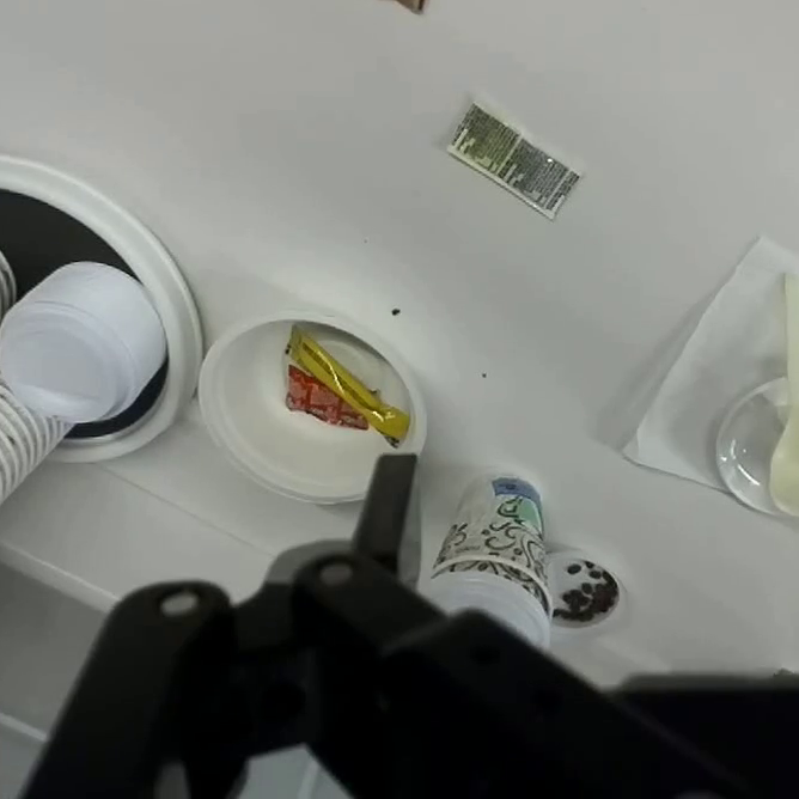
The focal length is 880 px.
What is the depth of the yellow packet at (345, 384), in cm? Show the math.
Actual size ≈ 10.6 cm
Endpoints: (290, 338), (406, 435)
Size in pixels = √((406 − 290)² + (435 − 338)²) = 151 px
Depth = focal length × actual size / size in pixels = 880 × 10.6 / 151 = 61.8 cm
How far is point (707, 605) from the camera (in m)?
0.703
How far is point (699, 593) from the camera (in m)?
0.698
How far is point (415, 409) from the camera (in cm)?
57.6
